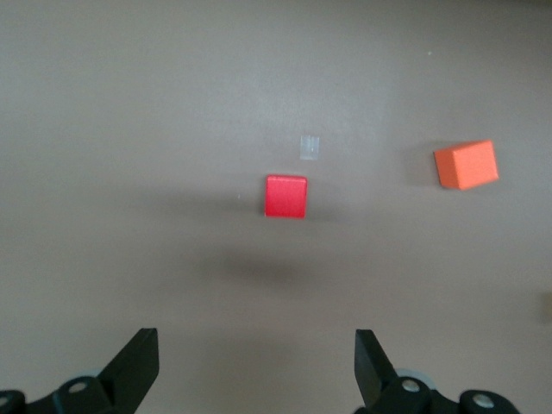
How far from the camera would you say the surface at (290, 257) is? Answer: 46 cm
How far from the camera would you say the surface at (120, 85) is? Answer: 42 cm
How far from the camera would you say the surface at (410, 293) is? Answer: 47 cm
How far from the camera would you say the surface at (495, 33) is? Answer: 42 cm
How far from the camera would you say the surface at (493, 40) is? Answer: 42 cm
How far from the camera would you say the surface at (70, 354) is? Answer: 47 cm
